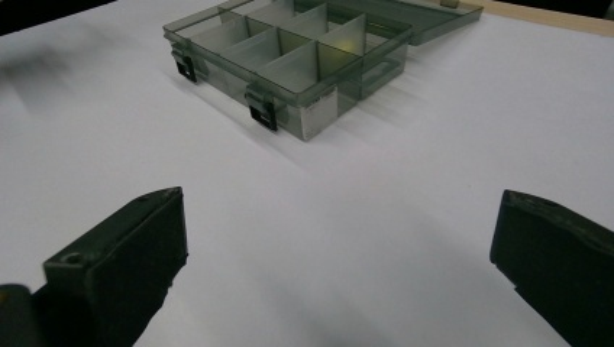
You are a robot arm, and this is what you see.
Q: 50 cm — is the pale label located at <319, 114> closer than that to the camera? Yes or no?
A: Yes.
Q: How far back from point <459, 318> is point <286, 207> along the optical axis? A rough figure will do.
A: 5 cm.
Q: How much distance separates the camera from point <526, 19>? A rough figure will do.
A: 33 cm.
